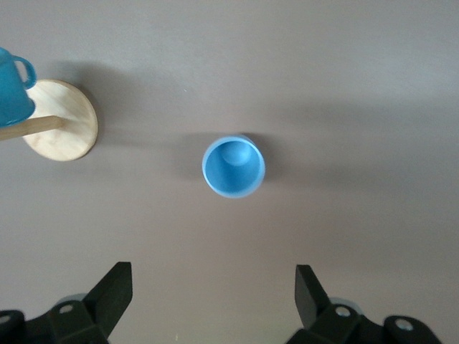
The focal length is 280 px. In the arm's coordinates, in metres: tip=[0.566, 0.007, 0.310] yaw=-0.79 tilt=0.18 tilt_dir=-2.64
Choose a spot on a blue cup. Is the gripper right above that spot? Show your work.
Blue cup: pixel (233, 161)
Spot straight below the gripper: (234, 166)
Error right in the picture: about -0.002 m
Error up in the picture: about 0.006 m
Picture right, in the arm's axes = (cos(yaw), sin(yaw)) = (cos(-0.79), sin(-0.79)) = (0.704, -0.710)
Picture up, in the arm's axes = (-sin(yaw), cos(yaw)) = (0.710, 0.704)
Move = error right * picture right + error up * picture up = -0.002 * (0.704, -0.710) + 0.006 * (0.710, 0.704) = (0.003, 0.006) m
Target = tip + move = (0.566, 0.007) + (0.003, 0.006) = (0.569, 0.013) m
Distance to move = sqrt(0.003^2 + 0.006^2) = 0.007 m
Lined up (within 0.02 m)? 0.007 < 0.02, so yes
